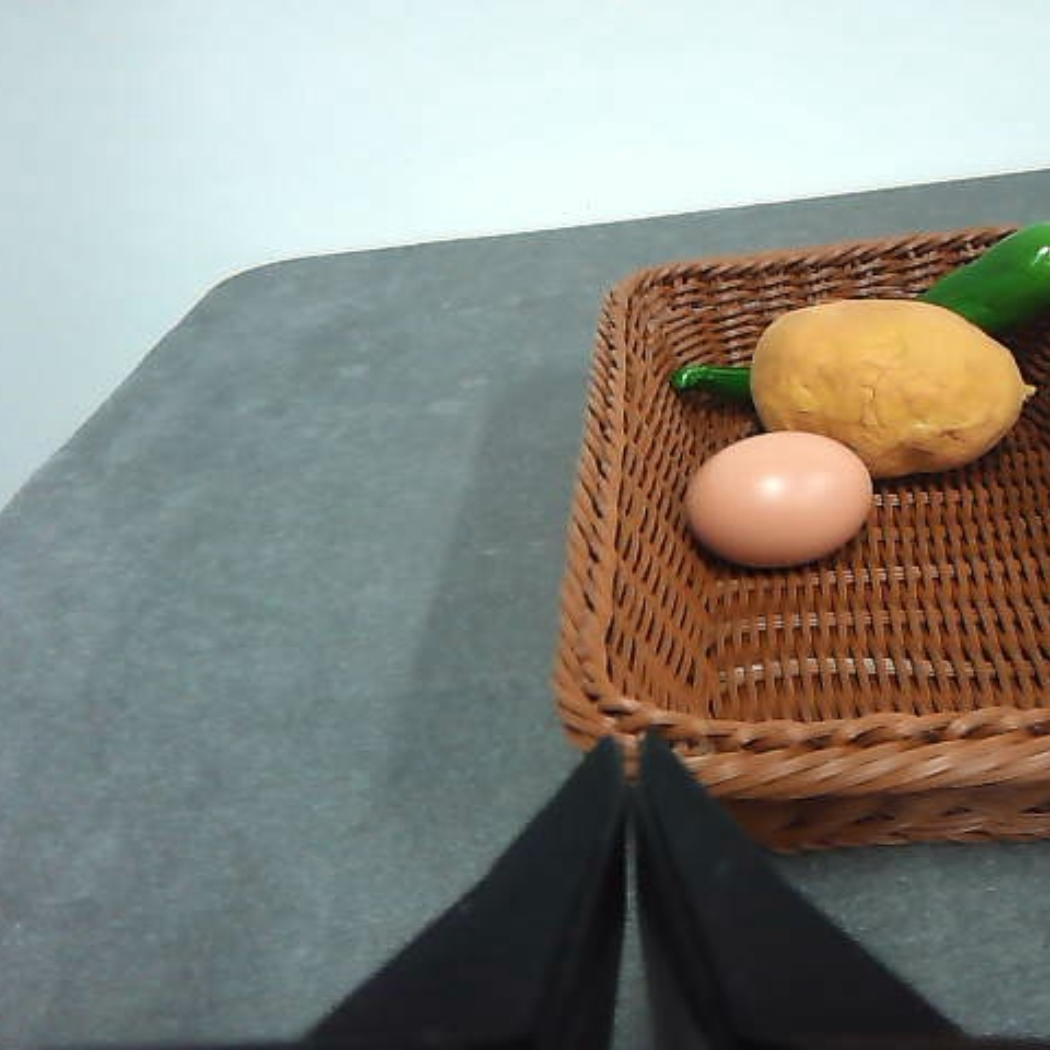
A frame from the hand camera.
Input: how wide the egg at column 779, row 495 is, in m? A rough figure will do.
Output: Roughly 0.04 meters.
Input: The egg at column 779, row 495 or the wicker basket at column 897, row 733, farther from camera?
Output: My answer is the egg.
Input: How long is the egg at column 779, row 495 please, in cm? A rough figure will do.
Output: Best guess, 6 centimeters.
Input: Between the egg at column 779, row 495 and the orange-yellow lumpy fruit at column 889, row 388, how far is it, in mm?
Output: About 57 millimeters.
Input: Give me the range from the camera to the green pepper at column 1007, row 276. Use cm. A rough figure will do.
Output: The depth is 37 centimeters.
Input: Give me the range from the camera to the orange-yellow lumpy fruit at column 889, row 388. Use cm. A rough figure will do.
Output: Roughly 33 centimeters.
